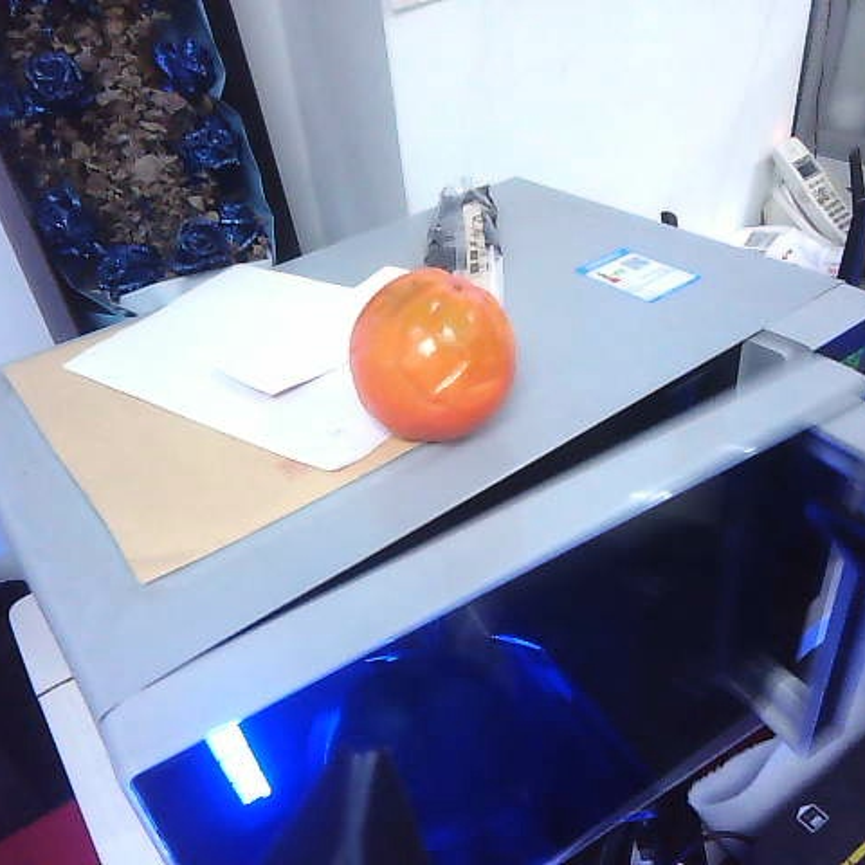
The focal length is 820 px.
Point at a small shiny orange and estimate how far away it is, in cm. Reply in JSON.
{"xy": [433, 337], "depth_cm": 34.6}
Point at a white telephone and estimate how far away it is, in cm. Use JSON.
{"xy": [806, 202], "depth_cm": 103.7}
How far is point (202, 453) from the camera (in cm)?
39.5
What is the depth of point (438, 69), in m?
0.726
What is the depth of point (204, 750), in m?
0.278
